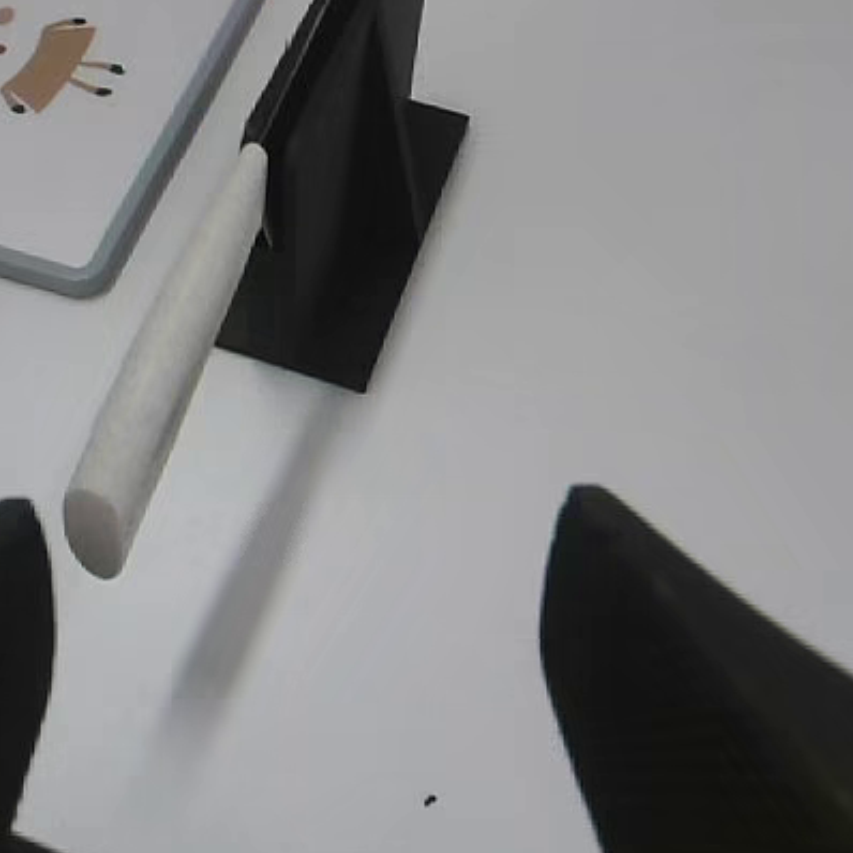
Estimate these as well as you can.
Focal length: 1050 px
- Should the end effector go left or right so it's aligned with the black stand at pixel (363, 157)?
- Right.
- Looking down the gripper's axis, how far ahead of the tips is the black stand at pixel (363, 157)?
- Approx. 29.4 cm.
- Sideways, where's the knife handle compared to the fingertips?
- 3.6 cm left.
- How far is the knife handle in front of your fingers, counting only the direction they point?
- Approx. 13.1 cm.
